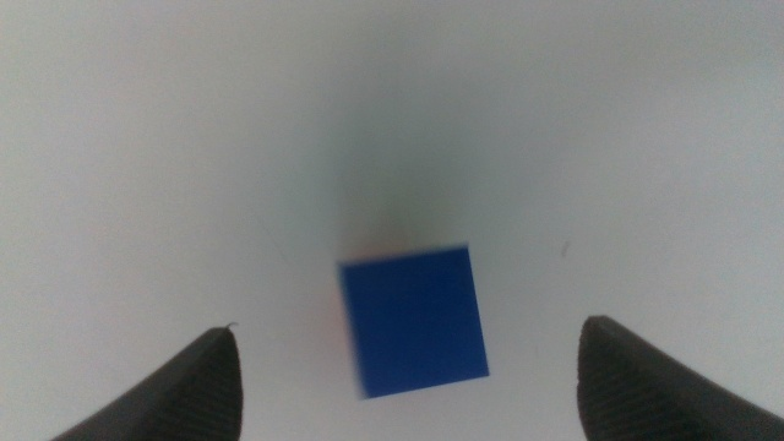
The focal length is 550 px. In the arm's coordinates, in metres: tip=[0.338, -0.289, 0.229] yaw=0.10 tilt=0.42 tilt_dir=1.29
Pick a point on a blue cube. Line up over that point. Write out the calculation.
Blue cube: at (414, 317)
Where the gripper would land: (345, 283)
Offset right in the image ≈ 0.021 m
Offset up in the image ≈ -0.005 m
Image right, in the arm's axes = (cos(yaw), sin(yaw)) = (cos(0.10), sin(0.10)) = (0.995, 0.100)
Image up, in the arm's axes = (-sin(yaw), cos(yaw)) = (-0.100, 0.995)
Move = offset right · image right + offset up · image up = 0.021 · (0.995, 0.100) + (-0.005) · (-0.100, 0.995) = (0.021, -0.003) m
New position = tip + move = (0.338, -0.289) + (0.021, -0.003) = (0.359, -0.292) m
Length of the move = √(0.021² + (-0.003)²) = 0.021 m
Lined up before the move (within 0.02 m)? 0.021 ≥ 0.02, so no
